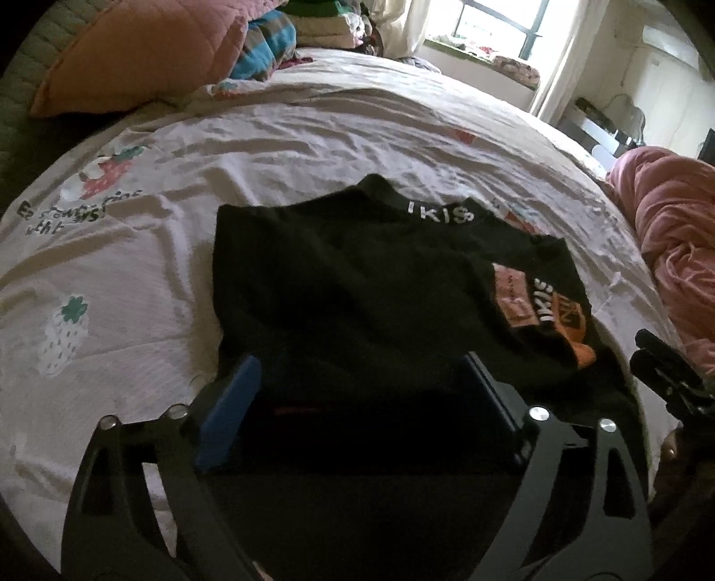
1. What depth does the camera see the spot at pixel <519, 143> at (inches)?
The estimated depth of the spot at pixel <519, 143> from the camera is 23.8 inches.
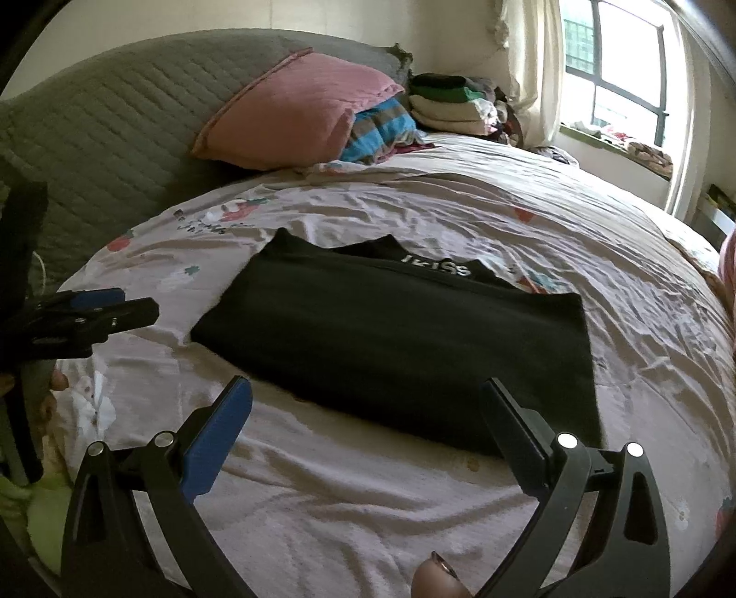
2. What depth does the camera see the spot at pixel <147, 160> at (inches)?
The estimated depth of the spot at pixel <147, 160> from the camera is 20.4 inches.
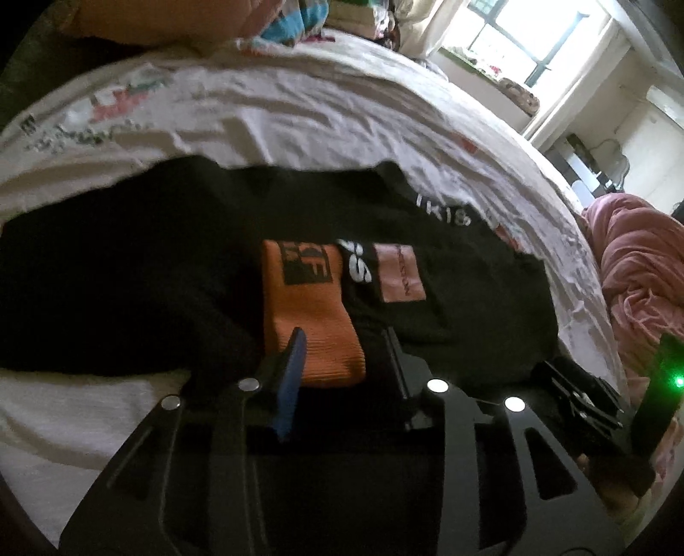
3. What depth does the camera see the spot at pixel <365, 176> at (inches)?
The estimated depth of the spot at pixel <365, 176> from the camera is 9.3 inches.
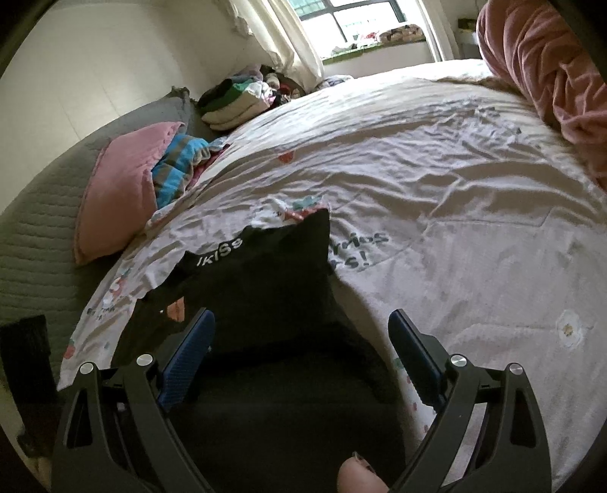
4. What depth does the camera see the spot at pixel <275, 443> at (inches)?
The estimated depth of the spot at pixel <275, 443> from the camera is 4.7 inches.
